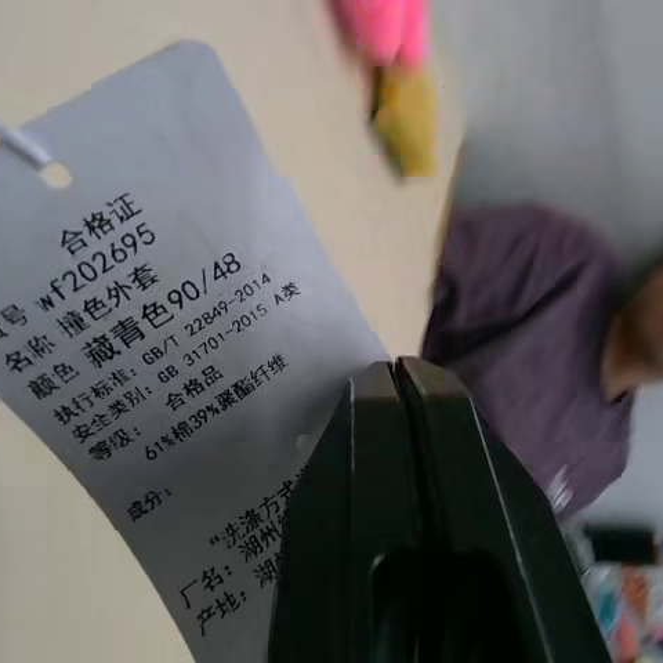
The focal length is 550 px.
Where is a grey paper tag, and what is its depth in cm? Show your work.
Pixel: (155, 310)
Opposite edges: (50, 446), (340, 279)
Span in the image = sqrt((340 - 50)**2 + (446 - 279)**2) = 335 px
Actual span ~ 5.5 cm
Depth = focal length * actual span / span in the image = 550 * 5.5 / 335 = 9.0 cm
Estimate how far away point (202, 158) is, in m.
0.087
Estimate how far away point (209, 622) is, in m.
0.089
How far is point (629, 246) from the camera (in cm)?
86.7
